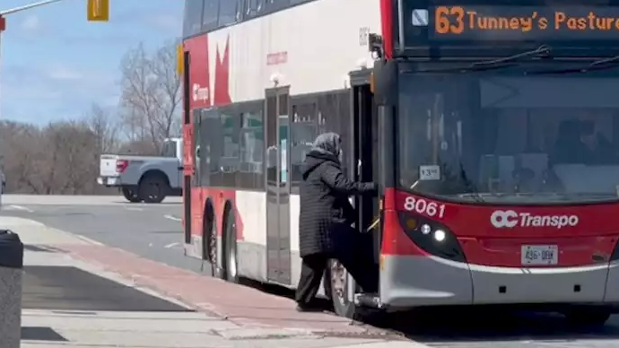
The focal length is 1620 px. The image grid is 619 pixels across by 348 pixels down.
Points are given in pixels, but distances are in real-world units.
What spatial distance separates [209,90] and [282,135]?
386 cm

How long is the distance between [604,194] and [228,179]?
7.21m

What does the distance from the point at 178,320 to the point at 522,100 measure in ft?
13.0

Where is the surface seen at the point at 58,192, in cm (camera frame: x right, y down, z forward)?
(-1222, 89, 7966)

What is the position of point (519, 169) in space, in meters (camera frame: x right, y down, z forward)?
(1.86, -0.04, 14.34)

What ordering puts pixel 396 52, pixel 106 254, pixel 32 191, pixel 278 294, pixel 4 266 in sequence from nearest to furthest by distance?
1. pixel 4 266
2. pixel 396 52
3. pixel 278 294
4. pixel 106 254
5. pixel 32 191

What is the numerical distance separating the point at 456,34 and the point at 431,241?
6.04 ft

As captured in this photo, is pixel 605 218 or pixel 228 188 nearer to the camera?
pixel 605 218

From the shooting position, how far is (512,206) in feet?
46.5

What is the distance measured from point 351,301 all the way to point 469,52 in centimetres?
289

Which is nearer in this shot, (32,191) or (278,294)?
(278,294)

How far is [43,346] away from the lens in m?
13.1

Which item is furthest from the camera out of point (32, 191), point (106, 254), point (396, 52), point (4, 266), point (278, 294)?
point (32, 191)

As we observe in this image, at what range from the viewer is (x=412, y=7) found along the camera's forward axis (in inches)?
561

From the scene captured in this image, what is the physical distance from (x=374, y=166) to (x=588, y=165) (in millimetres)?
1936

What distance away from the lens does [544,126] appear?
564 inches

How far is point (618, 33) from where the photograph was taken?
14.5m

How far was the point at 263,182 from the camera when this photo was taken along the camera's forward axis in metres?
18.8

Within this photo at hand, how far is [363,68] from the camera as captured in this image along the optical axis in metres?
15.0

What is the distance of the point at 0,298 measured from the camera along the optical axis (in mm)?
10721

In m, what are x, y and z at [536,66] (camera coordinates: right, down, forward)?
(2.02, -0.95, 14.36)

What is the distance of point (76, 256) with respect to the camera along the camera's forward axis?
26540 millimetres

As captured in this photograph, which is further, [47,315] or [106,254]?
[106,254]
